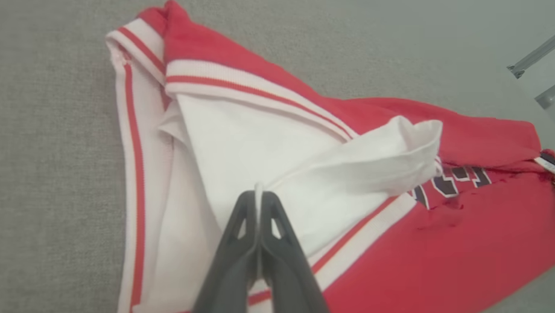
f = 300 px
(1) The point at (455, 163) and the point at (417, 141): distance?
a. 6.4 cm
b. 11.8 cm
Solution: b
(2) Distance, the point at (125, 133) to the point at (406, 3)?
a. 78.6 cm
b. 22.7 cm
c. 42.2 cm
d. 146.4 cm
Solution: a
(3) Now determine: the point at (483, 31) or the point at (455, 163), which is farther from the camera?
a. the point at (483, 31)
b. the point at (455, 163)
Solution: a
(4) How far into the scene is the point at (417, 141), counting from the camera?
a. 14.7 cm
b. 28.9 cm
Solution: a
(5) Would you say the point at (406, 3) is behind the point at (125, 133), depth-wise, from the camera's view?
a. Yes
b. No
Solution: a
